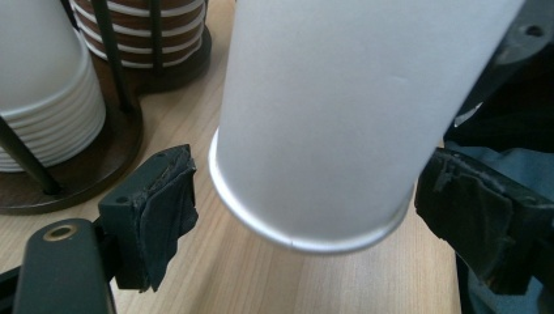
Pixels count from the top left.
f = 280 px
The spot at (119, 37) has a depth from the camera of 7.1 inches.
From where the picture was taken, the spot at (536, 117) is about 10.5 inches away.
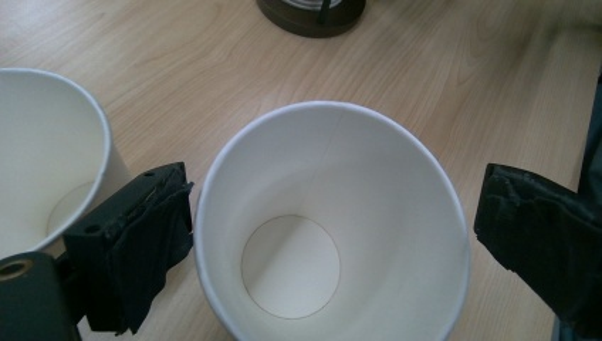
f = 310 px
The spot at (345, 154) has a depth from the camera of 5.1 inches.
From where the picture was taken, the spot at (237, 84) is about 9.6 inches away.
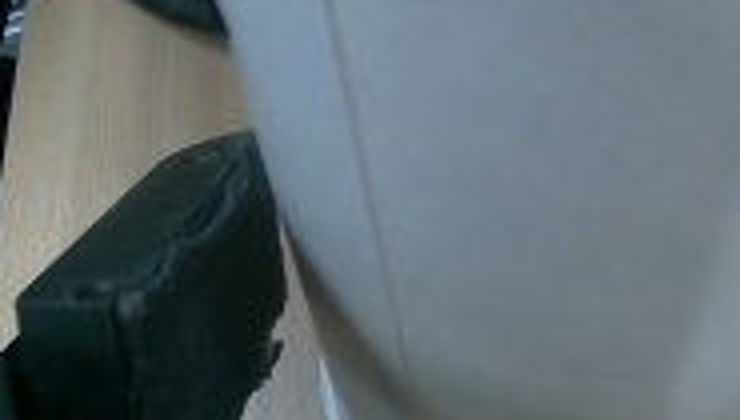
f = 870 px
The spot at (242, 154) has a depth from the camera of 3.7 inches.
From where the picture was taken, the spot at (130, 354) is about 2.8 inches away.
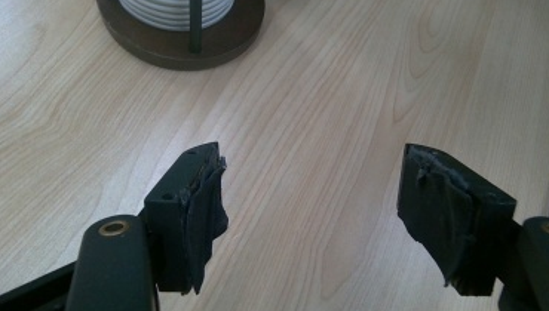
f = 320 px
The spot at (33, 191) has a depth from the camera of 6.4 inches.
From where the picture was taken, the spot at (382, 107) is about 8.9 inches away.
